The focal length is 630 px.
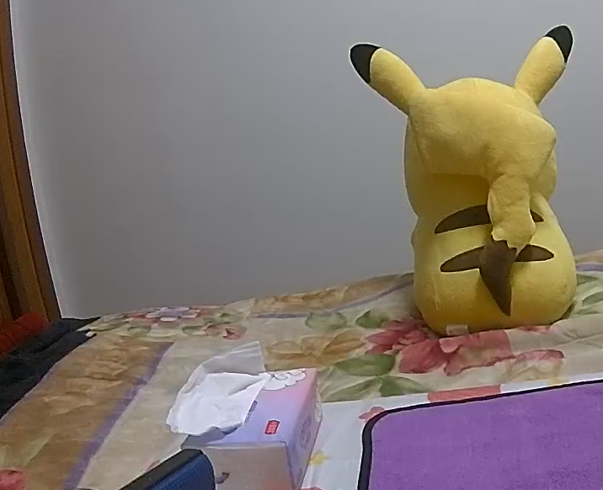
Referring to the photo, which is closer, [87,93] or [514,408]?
[514,408]

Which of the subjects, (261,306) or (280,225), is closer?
(261,306)

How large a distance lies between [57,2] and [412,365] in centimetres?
179.4

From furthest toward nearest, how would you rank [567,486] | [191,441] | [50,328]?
[50,328] → [191,441] → [567,486]

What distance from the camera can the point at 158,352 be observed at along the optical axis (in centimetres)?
94.0

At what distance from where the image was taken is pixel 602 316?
0.793 metres

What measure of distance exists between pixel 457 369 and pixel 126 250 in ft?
4.948

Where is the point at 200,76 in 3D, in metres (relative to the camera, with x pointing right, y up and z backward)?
(-0.321, 0.518, -1.876)

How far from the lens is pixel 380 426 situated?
0.576 m

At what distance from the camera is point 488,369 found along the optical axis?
710 mm

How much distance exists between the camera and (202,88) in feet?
6.175

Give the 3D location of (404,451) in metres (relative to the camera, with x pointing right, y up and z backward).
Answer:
(0.086, -0.178, -0.517)

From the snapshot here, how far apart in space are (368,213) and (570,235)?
0.628m

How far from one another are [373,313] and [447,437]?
1.578 ft

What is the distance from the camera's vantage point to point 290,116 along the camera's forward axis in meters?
1.861

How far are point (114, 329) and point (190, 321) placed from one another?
13.8 cm

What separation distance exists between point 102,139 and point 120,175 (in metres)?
0.136

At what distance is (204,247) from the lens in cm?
197.3

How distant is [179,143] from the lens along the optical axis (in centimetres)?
192.2

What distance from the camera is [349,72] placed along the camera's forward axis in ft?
5.947

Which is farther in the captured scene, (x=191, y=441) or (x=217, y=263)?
(x=217, y=263)

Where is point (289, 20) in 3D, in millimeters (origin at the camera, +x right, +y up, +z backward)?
(-56, 674, -1811)

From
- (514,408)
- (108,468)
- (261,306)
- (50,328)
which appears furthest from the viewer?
(261,306)
